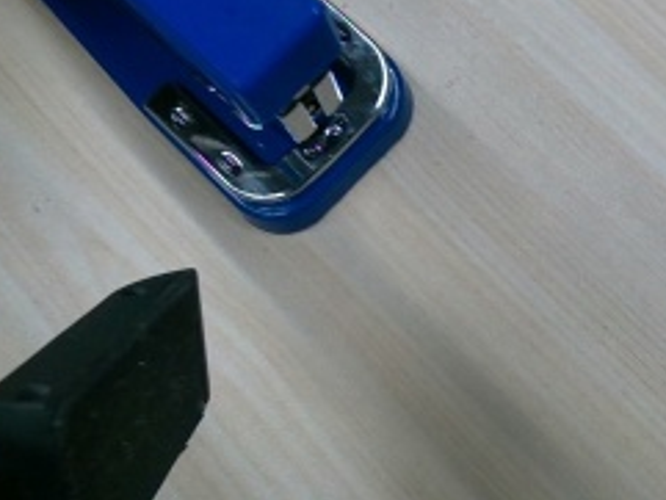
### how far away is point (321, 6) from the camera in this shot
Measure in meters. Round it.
around 0.11 meters

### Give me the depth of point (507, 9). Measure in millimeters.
around 168 millimeters

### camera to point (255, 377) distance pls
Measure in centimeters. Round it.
around 16 centimeters

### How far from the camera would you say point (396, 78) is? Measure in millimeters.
around 160 millimeters

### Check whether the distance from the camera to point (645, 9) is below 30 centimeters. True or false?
true

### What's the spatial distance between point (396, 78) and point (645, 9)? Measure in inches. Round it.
around 3 inches

